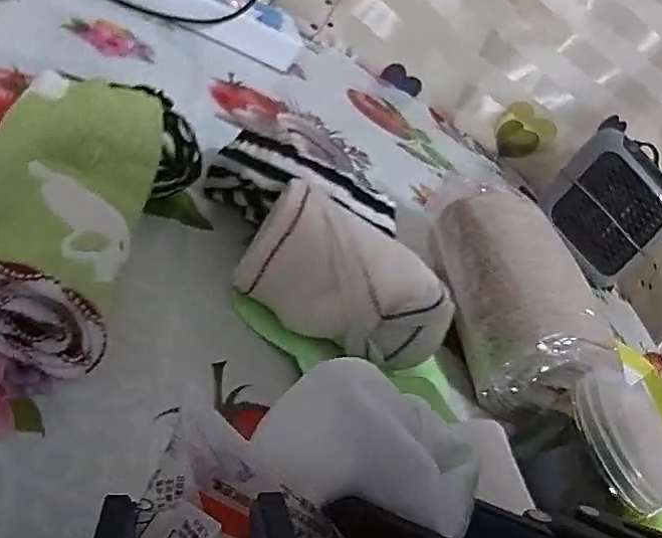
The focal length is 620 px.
I want to know how far pixel <552, 338> is from the camera. (Unit: cm) No need to be exact. -> 26 cm
Distance of pixel <212, 207> relative to pixel <318, 282>? (Unit: cm) No need to be exact. -> 8 cm
Need depth of pixel <318, 282> from the camera. (Unit: cm) No need to be exact. -> 21 cm
